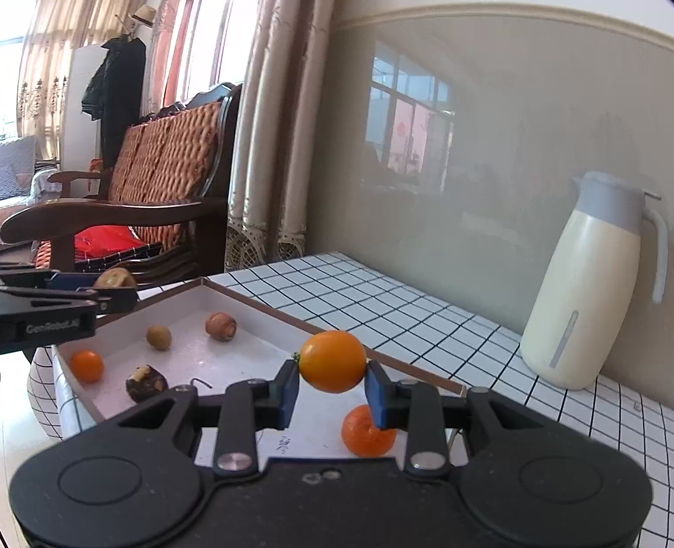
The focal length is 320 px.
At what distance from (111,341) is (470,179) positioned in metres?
0.57

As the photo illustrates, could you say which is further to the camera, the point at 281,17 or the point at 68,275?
the point at 281,17

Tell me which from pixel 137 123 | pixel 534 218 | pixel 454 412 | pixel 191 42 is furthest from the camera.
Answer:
pixel 137 123

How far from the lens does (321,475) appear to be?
0.05 m

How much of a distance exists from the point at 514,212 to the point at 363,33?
51.4cm

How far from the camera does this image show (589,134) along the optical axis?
0.36 m

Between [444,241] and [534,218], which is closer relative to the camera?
[534,218]

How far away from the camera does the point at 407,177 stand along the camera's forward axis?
0.60 metres

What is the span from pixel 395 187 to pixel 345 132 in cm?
18.3

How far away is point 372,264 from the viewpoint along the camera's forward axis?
0.69 m

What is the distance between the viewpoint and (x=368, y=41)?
23.51 inches

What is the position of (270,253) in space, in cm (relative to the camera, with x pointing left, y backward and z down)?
(15.5, -76.4, -4.8)

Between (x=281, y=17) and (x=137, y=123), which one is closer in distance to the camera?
(x=281, y=17)

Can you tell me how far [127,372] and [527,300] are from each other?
56.6 cm

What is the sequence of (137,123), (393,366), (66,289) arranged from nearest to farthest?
(66,289) → (393,366) → (137,123)

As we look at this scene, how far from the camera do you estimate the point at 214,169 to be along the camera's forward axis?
0.81 meters

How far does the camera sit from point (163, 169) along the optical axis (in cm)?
102.3

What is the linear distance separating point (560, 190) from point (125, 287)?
56.0 centimetres

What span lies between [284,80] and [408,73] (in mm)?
268

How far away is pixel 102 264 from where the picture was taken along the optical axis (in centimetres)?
73.3

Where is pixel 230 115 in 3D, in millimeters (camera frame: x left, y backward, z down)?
(278, -763, -421)

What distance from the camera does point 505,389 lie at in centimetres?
34.1

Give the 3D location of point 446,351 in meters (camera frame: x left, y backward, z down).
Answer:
(-0.145, -0.410, 0.101)
